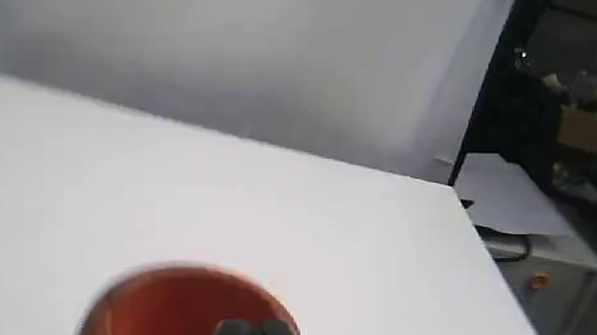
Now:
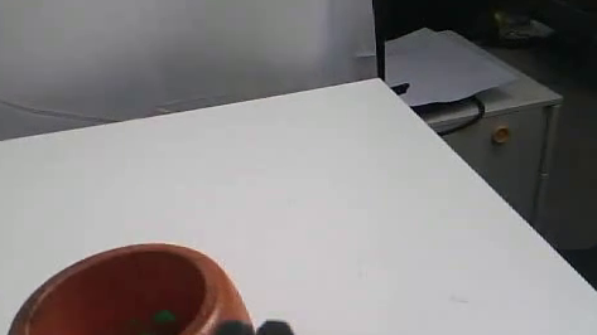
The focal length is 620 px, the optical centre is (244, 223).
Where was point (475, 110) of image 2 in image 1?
[520, 248]
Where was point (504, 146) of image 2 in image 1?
[535, 293]
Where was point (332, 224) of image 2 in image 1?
[377, 313]
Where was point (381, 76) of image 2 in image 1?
[451, 185]
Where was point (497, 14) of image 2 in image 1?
[557, 164]
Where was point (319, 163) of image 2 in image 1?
[378, 248]
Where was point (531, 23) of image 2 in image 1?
[586, 185]
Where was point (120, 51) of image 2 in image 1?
[224, 69]
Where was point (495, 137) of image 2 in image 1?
[532, 282]
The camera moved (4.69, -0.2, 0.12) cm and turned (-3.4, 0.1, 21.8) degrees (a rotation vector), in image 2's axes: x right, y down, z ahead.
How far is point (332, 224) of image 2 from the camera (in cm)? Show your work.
Same point in image 1: (377, 313)
Lens distortion: small
With the camera's turn undone = (377, 313) rotated by (3.4, -0.1, -21.8) degrees = (392, 221)
Shift in x = 392 - 332 = 60 px
Pixels from centre = 392 - 244 = 148 px
Depth = (focal length * move right - pixels from centre * move ahead) / shift = (620 * 4.69 - 148 * 0.12) / 60 = (2907.8 - 17.76) / 60 = 2890.04 / 60 = 48.2 cm
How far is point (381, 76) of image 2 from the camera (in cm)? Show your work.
Same point in image 1: (451, 185)
Lens distortion: small
With the camera's turn undone = (451, 185) rotated by (3.4, -0.1, -21.8) degrees = (416, 74)
Shift in x = 416 - 381 = 35 px
Pixels from centre = 416 - 244 = 172 px
Depth = (focal length * move right - pixels from centre * move ahead) / shift = (620 * 4.69 - 172 * 0.12) / 35 = (2907.8 - 20.64) / 35 = 2887.16 / 35 = 82.5 cm
